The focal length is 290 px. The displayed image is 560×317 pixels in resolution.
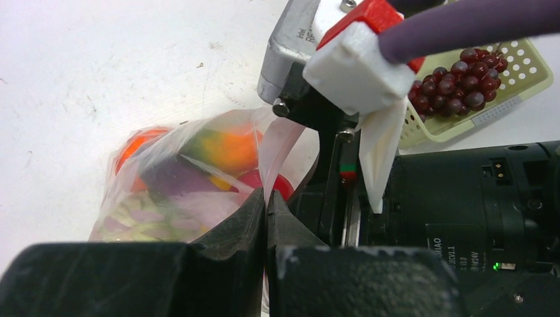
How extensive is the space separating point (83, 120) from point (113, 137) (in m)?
0.049

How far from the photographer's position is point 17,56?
406mm

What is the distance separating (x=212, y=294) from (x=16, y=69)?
20.80 inches

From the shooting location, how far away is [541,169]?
11.1 centimetres

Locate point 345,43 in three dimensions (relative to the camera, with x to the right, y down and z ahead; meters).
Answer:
(0.020, -0.036, 0.086)

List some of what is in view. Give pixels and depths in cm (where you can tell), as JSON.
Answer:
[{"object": "clear zip-top bag", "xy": [165, 198]}, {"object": "yellow-green basket", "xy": [531, 63], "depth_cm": 38.3}]

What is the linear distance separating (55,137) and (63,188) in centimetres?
7.3

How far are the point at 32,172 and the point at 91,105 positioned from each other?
0.375 ft

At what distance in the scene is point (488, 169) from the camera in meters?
0.119

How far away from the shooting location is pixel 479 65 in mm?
382

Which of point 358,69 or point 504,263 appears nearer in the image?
point 358,69

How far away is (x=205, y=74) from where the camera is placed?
423mm

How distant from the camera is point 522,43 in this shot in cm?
38.6

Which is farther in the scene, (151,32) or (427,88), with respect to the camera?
(151,32)

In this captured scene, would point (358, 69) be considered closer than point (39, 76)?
Yes

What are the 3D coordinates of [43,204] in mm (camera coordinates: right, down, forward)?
(-307, 55, 368)

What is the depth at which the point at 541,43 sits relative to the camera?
1.586 feet

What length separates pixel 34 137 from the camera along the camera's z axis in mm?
385
